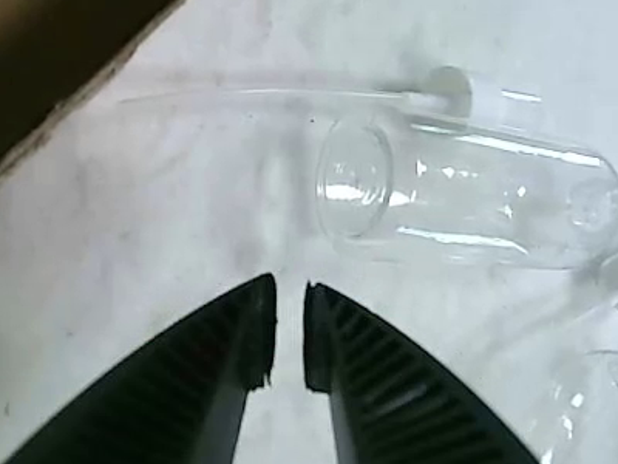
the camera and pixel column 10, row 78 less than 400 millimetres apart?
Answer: Yep
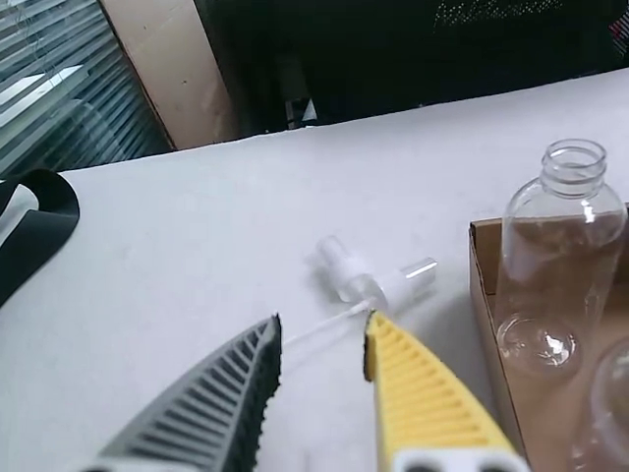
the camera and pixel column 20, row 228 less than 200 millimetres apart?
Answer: Nope
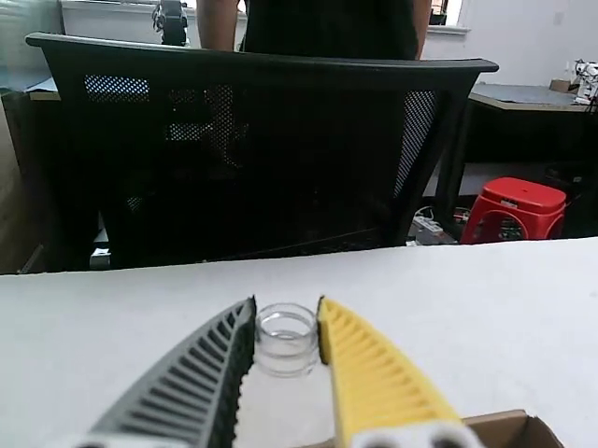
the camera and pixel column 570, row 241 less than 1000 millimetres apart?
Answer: Yep
